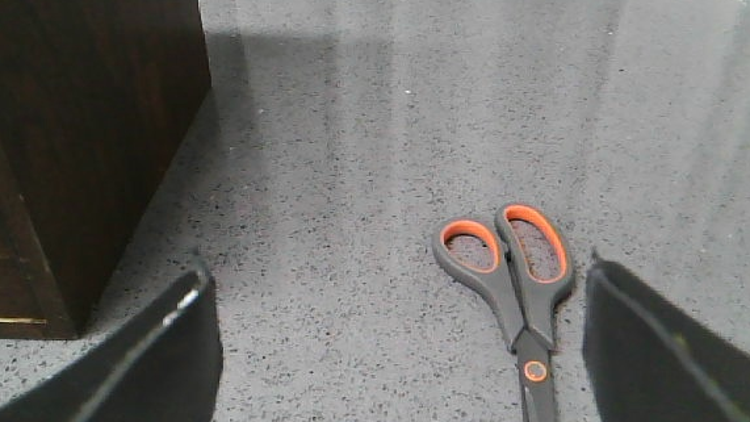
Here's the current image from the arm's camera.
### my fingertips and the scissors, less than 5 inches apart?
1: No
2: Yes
1

